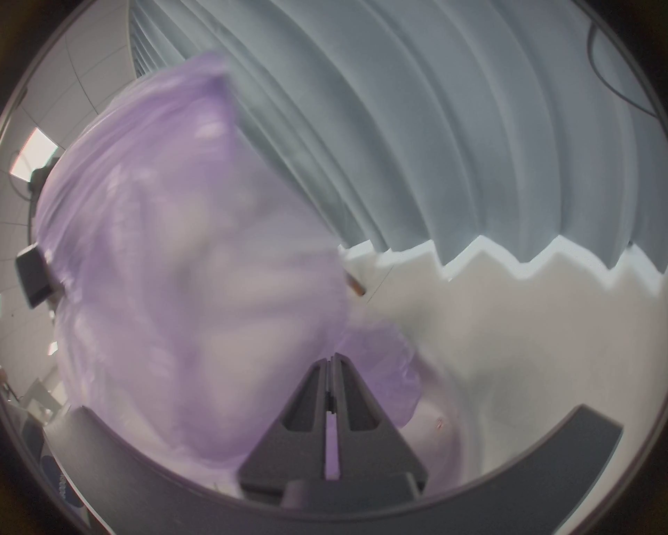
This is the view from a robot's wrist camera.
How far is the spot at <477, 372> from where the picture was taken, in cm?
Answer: 23.6
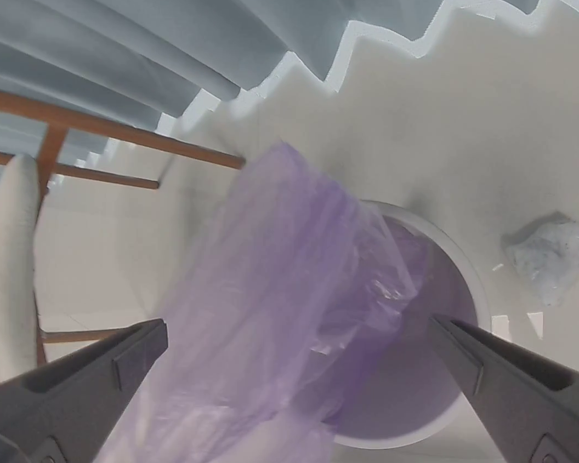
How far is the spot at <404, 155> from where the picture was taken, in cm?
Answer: 44.8
